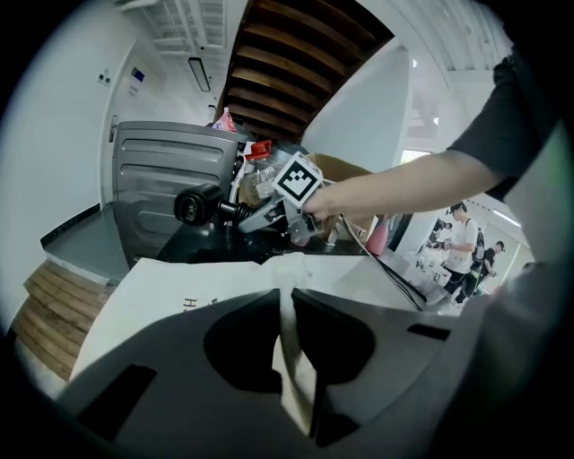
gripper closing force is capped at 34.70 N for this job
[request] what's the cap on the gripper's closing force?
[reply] the closing force is capped at 34.70 N.
[request] I want to know how far the point at column 194, row 207 is from the camera.
[reply] 21.2 centimetres.
[request] Which one is farther, camera-wise: the spot at pixel column 336, row 228 or the spot at pixel column 378, row 145?
[reply] The spot at pixel column 378, row 145.
[request] How far apart are the point at column 194, row 207 and the spot at pixel column 309, row 259 in real space, point to point?
[reply] 33.1 centimetres.
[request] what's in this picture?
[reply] a fisheye view of a cluttered table in a white room, with someone's arm reaching in to hold a device with a black and white square marker on it, and wooden stairs overhead.
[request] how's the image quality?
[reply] bright but a bit soft, with fisheye distortion and dark corners
[request] Is it the spot at pixel column 188, row 175 or the spot at pixel column 222, row 246 that's closer to the camera?
[reply] The spot at pixel column 222, row 246.
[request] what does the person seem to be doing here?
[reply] handling a hand-held gripper-like device over a table
